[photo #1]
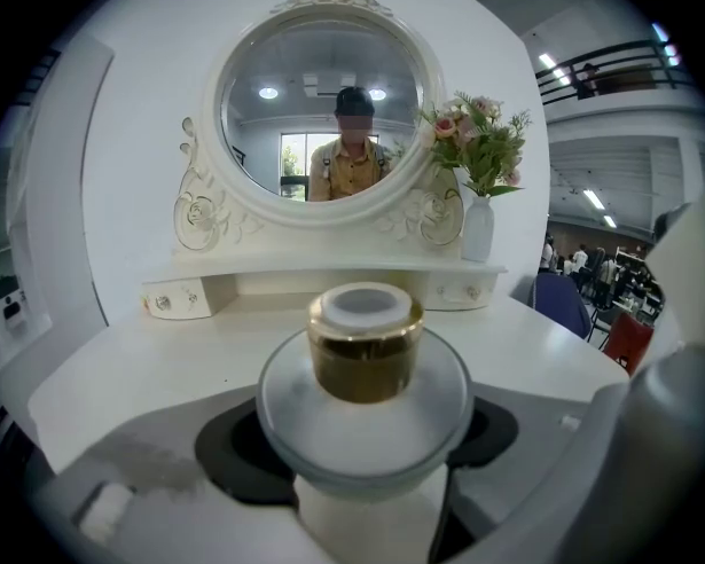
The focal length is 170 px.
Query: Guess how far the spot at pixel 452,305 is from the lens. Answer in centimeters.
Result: 28.8 cm
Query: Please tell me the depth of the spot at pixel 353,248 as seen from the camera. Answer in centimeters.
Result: 35.7 cm
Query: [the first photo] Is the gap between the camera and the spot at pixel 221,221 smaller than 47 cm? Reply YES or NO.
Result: YES
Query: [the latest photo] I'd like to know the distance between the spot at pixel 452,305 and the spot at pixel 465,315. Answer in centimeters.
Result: 3.3 cm
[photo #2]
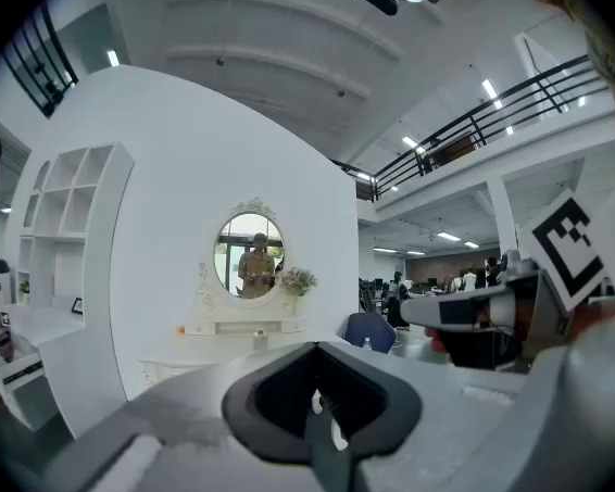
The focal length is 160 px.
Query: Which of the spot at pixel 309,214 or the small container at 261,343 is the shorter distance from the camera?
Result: the small container at 261,343
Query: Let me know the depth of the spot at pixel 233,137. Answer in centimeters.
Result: 110.2 cm
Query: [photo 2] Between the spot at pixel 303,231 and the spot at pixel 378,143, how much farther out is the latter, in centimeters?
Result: 360.3 cm
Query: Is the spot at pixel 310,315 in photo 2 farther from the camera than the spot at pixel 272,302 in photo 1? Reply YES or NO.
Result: YES
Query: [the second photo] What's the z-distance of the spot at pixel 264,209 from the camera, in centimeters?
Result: 107.6 cm
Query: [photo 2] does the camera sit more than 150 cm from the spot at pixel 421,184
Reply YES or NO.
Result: YES
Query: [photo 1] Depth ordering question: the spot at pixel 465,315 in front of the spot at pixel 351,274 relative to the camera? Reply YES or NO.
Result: YES
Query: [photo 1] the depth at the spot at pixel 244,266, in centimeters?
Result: 23.7 cm
